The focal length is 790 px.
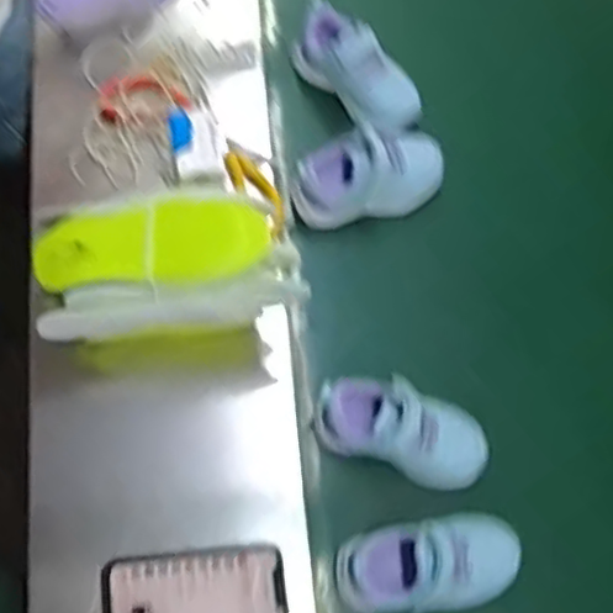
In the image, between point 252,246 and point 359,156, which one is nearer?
point 252,246

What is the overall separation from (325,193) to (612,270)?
0.943 ft

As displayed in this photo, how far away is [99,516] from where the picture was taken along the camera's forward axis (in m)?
1.417

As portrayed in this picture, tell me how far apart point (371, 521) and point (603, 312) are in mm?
296

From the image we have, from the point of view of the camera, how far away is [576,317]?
778 millimetres

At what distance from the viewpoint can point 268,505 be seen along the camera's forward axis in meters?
1.426

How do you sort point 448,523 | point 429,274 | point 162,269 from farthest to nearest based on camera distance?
point 429,274
point 448,523
point 162,269

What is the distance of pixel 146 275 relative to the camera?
598 mm

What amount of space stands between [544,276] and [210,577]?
1.455ft

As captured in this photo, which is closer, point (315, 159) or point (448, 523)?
point (448, 523)

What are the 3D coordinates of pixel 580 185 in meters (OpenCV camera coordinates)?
(0.280, -0.123, 0.836)

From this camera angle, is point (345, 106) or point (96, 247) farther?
point (345, 106)

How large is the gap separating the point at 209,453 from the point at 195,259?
36.40 inches

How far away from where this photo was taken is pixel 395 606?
0.658 m

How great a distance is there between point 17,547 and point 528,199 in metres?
0.983

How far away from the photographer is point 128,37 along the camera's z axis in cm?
85.5

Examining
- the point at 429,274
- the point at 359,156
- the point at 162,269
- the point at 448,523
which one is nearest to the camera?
the point at 162,269

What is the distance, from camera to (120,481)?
1.447 meters

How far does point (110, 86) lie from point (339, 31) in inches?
9.53

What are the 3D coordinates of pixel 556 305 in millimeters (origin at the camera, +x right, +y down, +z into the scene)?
(246, 0, 794)

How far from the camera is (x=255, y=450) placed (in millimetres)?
1476

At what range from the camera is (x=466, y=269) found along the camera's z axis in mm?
852

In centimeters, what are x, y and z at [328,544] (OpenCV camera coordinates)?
(2.0, 21.7, 70.9)
